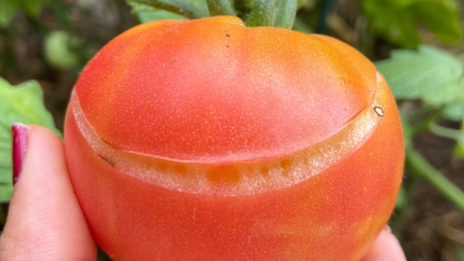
The cracked tomato at (x=233, y=158) — depth?
12.8 cm
